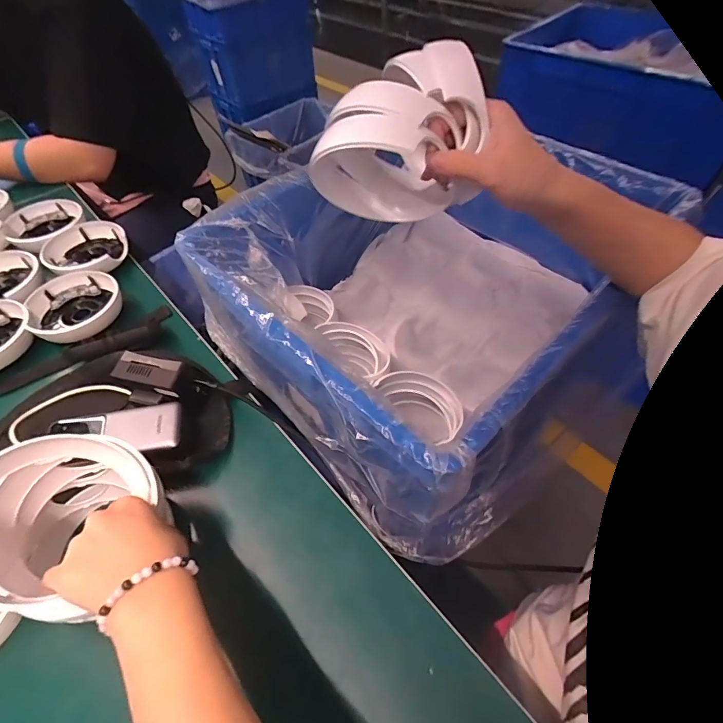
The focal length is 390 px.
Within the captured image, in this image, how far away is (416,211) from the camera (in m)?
0.359

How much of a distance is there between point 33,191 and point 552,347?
972 millimetres

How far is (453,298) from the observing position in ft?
2.130

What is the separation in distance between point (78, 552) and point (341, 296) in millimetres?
475

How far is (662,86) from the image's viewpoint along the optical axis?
881 millimetres

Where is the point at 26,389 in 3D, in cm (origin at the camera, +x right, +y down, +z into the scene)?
(-43.5, 3.7, 50.7)

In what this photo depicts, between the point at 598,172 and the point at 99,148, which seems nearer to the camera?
the point at 598,172

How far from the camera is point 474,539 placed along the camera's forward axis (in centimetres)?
39.2

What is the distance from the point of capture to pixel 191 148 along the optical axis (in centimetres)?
102.0

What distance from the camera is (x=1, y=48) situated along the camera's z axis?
766mm

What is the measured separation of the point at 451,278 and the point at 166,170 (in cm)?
80.6

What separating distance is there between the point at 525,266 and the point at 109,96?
0.974m

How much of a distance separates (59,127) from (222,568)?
102.3 centimetres

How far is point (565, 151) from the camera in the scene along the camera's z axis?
600 mm

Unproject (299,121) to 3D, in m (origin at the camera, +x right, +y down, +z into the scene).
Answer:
(-0.331, -1.275, 2.072)

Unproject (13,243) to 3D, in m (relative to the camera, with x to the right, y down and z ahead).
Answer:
(-0.545, -0.185, 0.609)

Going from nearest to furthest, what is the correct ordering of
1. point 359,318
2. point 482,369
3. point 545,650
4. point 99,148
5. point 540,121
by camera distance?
point 545,650 → point 482,369 → point 359,318 → point 99,148 → point 540,121

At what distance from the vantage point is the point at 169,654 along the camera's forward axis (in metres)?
0.211

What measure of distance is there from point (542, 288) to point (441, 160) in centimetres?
46.0

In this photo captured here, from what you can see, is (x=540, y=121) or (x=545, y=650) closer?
(x=545, y=650)

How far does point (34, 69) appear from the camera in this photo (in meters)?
0.799

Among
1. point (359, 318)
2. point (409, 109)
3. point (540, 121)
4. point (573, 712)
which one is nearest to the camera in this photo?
point (409, 109)

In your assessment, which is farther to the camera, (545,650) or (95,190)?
(95,190)
